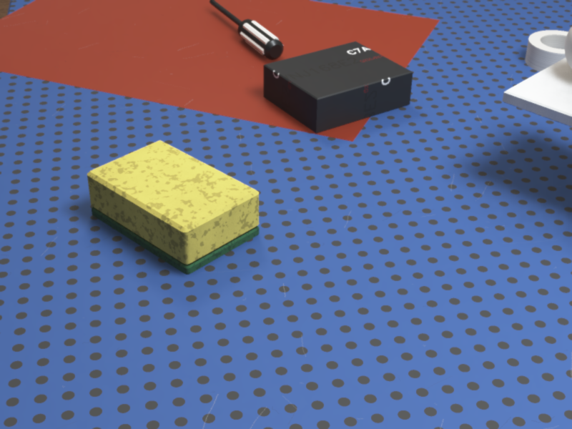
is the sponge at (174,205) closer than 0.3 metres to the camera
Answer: No
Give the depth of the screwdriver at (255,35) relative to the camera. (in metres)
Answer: 0.754
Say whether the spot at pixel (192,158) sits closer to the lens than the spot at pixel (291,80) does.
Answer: Yes
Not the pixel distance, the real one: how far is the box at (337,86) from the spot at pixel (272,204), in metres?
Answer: 0.126
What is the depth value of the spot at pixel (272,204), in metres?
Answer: 0.563
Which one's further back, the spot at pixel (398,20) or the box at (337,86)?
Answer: spot at pixel (398,20)
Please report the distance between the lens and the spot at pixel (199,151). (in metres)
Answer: 0.619
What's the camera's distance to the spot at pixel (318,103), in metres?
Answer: 0.629
